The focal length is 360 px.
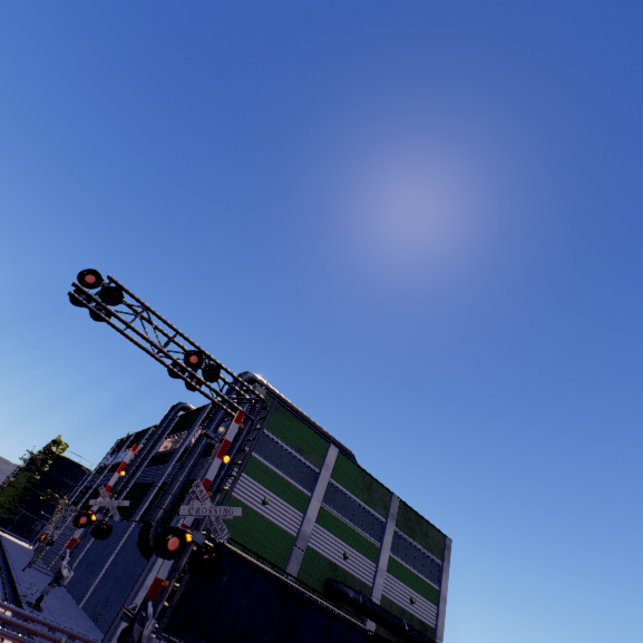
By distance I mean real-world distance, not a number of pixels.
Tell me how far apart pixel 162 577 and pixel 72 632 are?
9.56 m

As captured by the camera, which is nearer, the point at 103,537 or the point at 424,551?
the point at 103,537

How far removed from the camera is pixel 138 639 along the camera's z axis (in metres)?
8.87

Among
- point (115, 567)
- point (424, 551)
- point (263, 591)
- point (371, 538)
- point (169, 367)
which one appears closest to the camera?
point (169, 367)

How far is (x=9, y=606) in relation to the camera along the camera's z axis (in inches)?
544

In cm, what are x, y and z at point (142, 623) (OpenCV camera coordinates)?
(-440, 743, 896)

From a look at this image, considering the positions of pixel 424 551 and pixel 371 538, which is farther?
pixel 424 551

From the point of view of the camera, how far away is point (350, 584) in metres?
26.3

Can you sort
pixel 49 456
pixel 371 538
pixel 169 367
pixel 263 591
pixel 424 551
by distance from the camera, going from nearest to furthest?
pixel 169 367
pixel 263 591
pixel 371 538
pixel 424 551
pixel 49 456

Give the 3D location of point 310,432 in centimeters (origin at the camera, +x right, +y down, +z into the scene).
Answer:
(-90, 893, 2844)

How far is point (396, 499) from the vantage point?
104 feet

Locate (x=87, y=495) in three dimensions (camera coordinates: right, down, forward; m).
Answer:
(-28.10, 21.06, 43.37)

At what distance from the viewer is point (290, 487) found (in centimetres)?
2577

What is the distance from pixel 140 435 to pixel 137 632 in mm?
41433

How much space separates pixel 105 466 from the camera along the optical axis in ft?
159

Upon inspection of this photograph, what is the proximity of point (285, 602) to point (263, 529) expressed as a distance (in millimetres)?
4060

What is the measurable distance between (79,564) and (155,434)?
34.6 ft

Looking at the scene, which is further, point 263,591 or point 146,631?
point 263,591

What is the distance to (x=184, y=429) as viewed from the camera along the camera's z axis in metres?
33.1

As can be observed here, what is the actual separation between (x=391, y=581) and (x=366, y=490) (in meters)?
6.74

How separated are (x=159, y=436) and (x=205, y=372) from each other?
86.3 feet

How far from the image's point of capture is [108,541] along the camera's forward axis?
2726cm

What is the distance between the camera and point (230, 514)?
11036 mm
